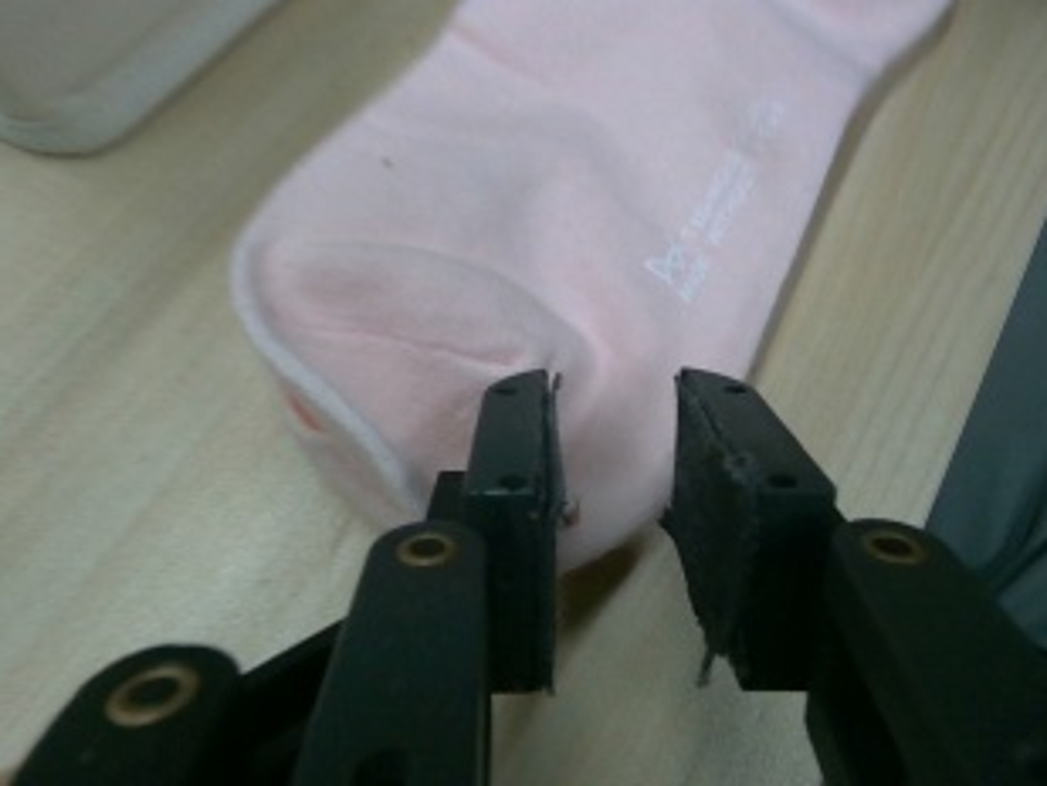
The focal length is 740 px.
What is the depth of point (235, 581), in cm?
11.1
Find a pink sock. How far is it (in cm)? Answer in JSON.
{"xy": [543, 218], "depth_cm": 12.1}
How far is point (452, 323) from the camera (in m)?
0.102
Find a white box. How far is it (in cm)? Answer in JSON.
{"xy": [55, 52], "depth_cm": 11.9}
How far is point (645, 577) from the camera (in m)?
0.118
